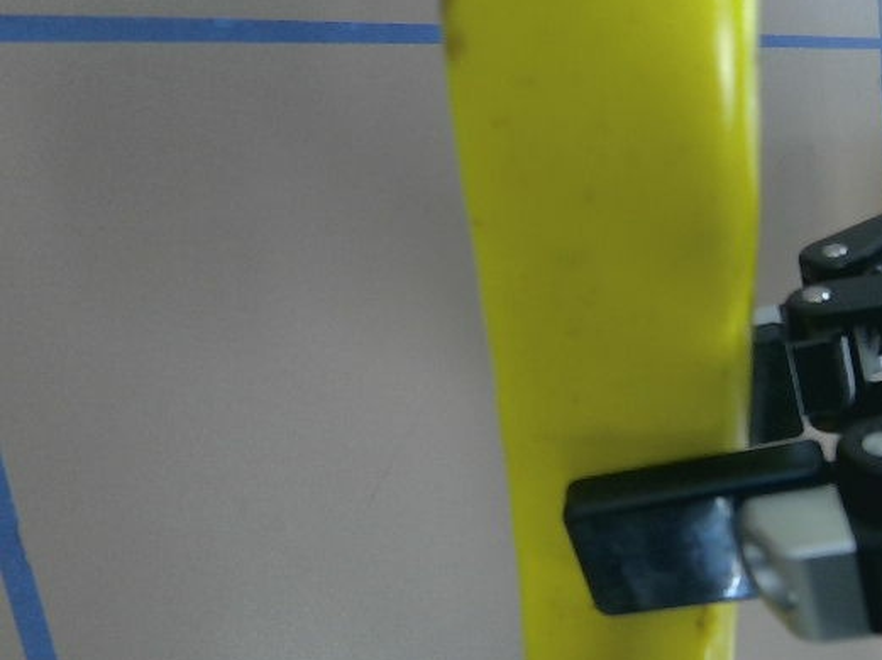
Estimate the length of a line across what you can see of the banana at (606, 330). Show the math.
Physical span ≈ 4.1 cm
Opposite edges: (489, 332), (748, 329)
Span in pixels = √((748 − 489)² + (332 − 329)²) = 259 px
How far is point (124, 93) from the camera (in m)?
0.323
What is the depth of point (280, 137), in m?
0.369
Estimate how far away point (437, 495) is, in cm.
44.4
